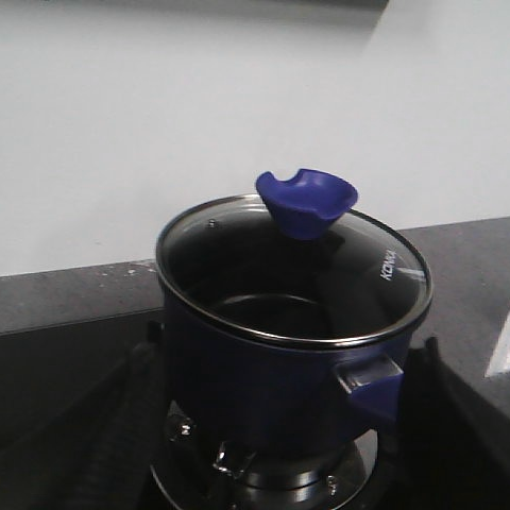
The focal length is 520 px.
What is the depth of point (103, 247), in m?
0.548
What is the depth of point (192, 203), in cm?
56.2
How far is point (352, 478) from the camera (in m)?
0.343
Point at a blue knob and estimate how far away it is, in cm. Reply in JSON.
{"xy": [305, 202], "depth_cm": 29.8}
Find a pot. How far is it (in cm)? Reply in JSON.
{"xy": [289, 360], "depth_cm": 25.8}
